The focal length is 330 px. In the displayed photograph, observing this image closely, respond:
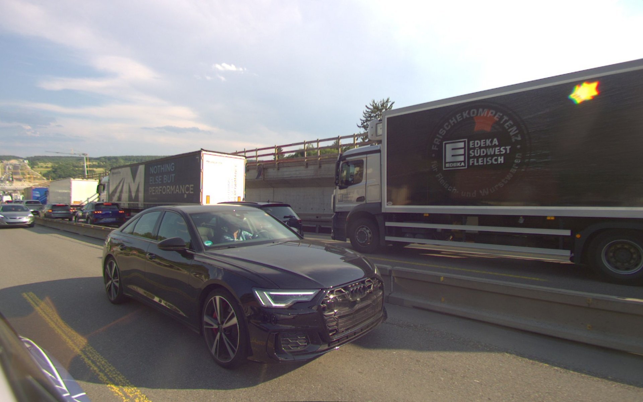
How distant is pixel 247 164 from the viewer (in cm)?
1781

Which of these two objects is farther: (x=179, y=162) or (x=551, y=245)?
(x=179, y=162)

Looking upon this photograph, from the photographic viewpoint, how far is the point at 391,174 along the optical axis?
8874 millimetres

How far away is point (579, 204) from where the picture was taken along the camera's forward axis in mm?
6163

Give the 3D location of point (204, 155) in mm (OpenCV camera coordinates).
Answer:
(-5269, -2043, 15699)

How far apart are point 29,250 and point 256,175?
1506cm

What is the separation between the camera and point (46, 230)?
61.0 ft

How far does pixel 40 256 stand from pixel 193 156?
26.7ft

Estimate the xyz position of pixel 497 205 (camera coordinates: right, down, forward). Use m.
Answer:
(3.83, 0.13, 7.09)

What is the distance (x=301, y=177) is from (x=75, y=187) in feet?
92.1

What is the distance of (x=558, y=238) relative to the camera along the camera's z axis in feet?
25.9

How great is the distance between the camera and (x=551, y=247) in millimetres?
7986

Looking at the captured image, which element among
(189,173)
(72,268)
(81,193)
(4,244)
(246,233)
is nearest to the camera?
(246,233)

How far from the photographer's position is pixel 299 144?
70.3 ft

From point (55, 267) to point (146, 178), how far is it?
13729mm

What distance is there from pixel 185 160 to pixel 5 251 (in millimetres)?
8184

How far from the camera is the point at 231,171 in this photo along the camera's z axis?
1709 centimetres

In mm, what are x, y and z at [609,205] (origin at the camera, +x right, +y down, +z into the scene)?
(5179, 103, 5909)

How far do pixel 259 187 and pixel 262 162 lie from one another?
254 cm

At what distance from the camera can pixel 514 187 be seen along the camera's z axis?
6.92 metres

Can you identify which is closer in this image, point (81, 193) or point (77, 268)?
point (77, 268)

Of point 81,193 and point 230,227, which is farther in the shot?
point 81,193

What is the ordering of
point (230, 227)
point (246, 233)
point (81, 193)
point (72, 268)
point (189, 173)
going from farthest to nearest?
point (81, 193) > point (189, 173) > point (72, 268) > point (230, 227) > point (246, 233)
